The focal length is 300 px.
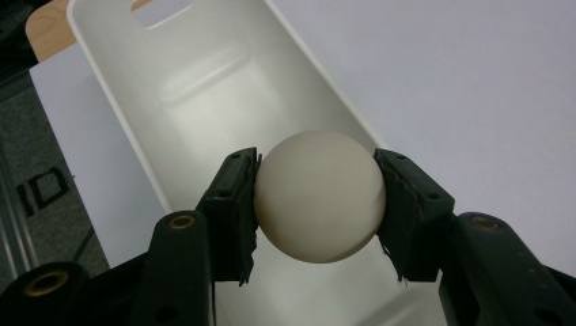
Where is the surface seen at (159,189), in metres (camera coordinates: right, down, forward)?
(-0.059, 0.012, 0.135)

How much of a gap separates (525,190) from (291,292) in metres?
0.178

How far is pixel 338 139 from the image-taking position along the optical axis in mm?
95

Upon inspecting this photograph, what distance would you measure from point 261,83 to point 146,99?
3.58 inches

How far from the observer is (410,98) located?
23.2 cm

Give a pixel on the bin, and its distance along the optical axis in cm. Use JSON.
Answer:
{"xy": [205, 88], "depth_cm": 24.9}

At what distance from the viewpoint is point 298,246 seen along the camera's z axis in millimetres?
85

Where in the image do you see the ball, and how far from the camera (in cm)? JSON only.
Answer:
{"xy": [319, 197], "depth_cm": 8.4}

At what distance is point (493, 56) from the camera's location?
0.776 ft

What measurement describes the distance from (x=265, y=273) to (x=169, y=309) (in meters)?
0.165

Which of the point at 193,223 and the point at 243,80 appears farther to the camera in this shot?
the point at 243,80

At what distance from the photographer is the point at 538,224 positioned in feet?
0.650

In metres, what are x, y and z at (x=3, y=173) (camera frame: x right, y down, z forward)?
(-0.970, 0.034, 0.998)

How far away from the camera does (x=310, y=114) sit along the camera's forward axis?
9.24 inches

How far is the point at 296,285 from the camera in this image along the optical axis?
20.1 cm

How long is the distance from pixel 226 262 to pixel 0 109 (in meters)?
1.447

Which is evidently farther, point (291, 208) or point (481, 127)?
point (481, 127)

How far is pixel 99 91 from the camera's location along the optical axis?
262 millimetres

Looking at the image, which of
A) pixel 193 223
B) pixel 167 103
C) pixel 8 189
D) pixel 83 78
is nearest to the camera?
pixel 193 223
